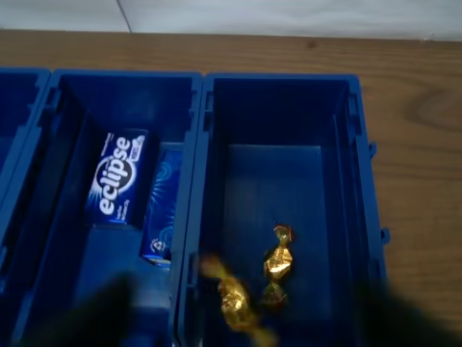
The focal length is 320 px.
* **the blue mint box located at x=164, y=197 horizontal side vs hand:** Left
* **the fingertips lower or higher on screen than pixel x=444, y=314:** Higher
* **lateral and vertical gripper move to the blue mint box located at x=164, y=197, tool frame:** Left: 60 mm, then down: 40 mm
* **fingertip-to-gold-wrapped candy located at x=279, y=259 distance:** 130 mm
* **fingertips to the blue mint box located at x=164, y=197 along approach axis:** 108 mm
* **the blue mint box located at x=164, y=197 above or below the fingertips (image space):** Above
